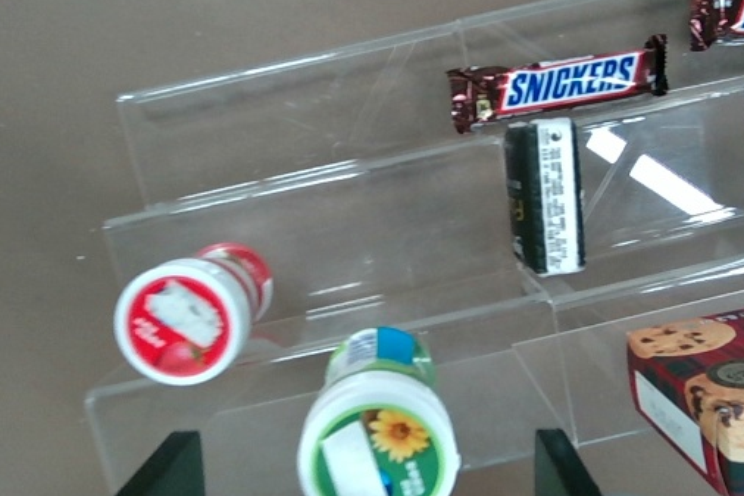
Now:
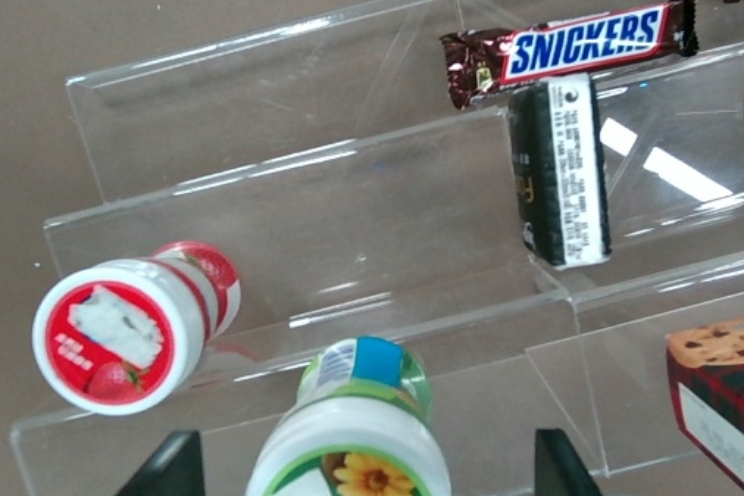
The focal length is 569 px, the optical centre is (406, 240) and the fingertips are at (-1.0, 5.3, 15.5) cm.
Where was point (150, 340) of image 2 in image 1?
[211, 325]
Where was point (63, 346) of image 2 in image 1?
[140, 328]
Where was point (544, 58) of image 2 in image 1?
[536, 93]
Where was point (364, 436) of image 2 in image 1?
[392, 398]
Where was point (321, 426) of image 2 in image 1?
[359, 390]
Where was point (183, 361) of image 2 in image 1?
[236, 342]
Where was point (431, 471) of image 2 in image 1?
[441, 426]
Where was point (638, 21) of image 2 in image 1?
[617, 64]
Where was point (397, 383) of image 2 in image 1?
[410, 363]
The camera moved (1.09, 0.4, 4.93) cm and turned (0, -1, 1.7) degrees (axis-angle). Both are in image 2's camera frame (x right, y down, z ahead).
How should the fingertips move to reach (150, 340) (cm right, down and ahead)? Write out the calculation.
Match in image 1: (211, 325)
Lens distortion: small
Corrected for the turn = (211, 325) rotated by (0, 1, -1.7) degrees = (225, 330)
Parallax in x = 225 - 150 = 75 px
Pixels from centre = 225 - 406 = -181 px
Depth = (focal length * move right - pixels from centre * move ahead) / parallax = (569 * 1.09 - (-181) * 4.93) / 75 = (620.21 - (-892.33)) / 75 = 1512.54 / 75 = 20.2 cm
Right of the camera = (x - centre x) * depth / focal length = (150 - 406) * 20.2 / 569 = -9.1 cm
Down from the camera = (y - centre y) * depth / focal length = (340 - 240) * 20.2 / 569 = 3.6 cm
Offset = (right, down, depth) - fingertips = (-9.1, 3.6, 20.2) - (-1.0, 5.3, 15.5) = (-8.1, -1.7, 4.7) cm
Between the fingers? no
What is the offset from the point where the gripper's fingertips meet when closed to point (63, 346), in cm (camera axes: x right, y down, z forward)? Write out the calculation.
Match in image 1: (140, 328)
Lens distortion: small
Corrected for the turn = (140, 328) rotated by (0, 1, -1.7) degrees = (155, 335)
Parallax in x = 155 - 63 = 92 px
Pixels from centre = 155 - 406 = -251 px
Depth = (focal length * move right - pixels from centre * move ahead) / parallax = (569 * 1.09 - (-251) * 4.93) / 92 = (620.21 - (-1237.43)) / 92 = 1857.64 / 92 = 20.2 cm
Right of the camera = (x - centre x) * depth / focal length = (63 - 406) * 20.2 / 569 = -12.2 cm
Down from the camera = (y - centre y) * depth / focal length = (346 - 240) * 20.2 / 569 = 3.8 cm
Offset = (right, down, depth) - fingertips = (-12.2, 3.8, 20.2) - (-1.0, 5.3, 15.5) = (-11.2, -1.5, 4.7) cm
Between the fingers? no
